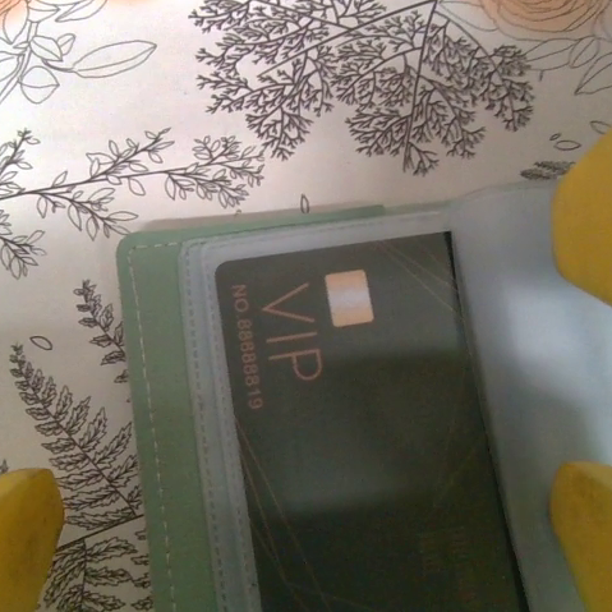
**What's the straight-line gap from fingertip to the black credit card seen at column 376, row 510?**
I'd put it at 0.015 m.

